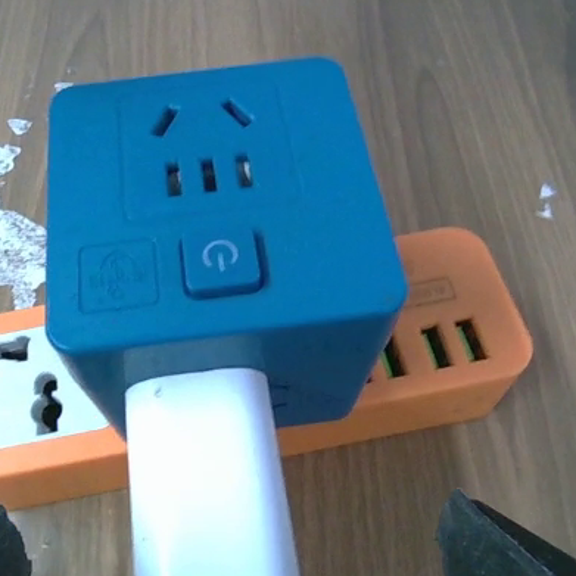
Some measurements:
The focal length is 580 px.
To be in line with the orange power strip at (457, 351), the fingertips should slide 6 cm to the right.
I can touch the plug at (229, 285) with my fingertips by moving 0 cm to the left, 4 cm up and 1 cm forward.
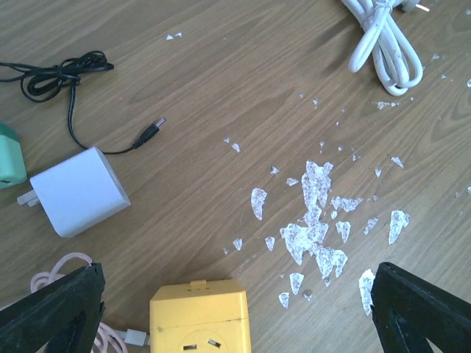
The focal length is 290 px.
To be in line with the white adapter at (79, 191), the fingertips should slide 11 cm to the left.
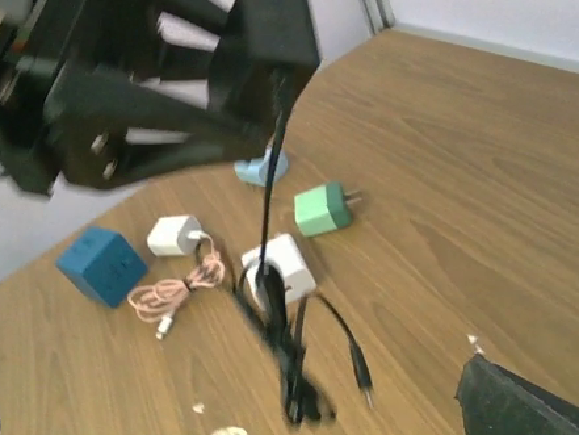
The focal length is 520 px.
To be in line with the plug at (176, 234), the fingertips should slide 5 cm to the left.
